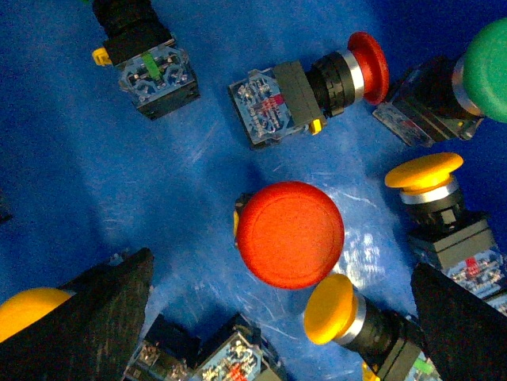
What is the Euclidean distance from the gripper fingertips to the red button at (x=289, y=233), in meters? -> 0.010 meters
